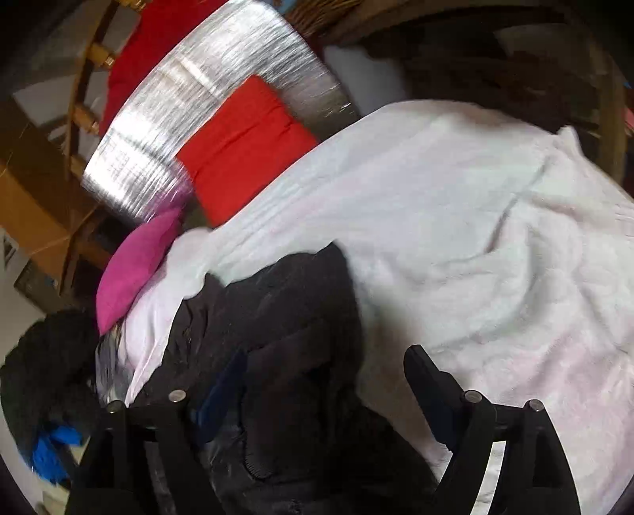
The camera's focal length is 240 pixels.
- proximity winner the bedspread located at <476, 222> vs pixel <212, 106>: bedspread located at <476, 222>
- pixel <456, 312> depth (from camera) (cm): 16.0
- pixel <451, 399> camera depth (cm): 6.9
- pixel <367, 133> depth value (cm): 40.3
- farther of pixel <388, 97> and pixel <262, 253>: pixel <388, 97>
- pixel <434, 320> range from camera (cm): 16.6
